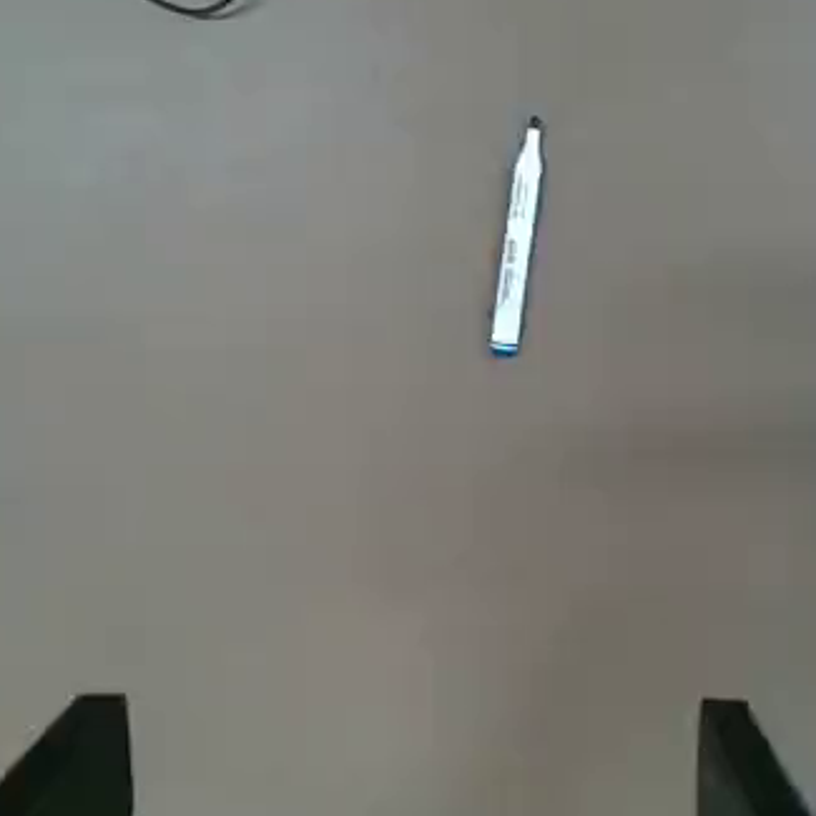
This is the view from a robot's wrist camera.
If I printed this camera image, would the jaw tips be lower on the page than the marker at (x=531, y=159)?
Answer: yes
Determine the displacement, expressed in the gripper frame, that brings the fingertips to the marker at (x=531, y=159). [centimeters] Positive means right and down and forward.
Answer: [3.5, -13.5, 42.2]
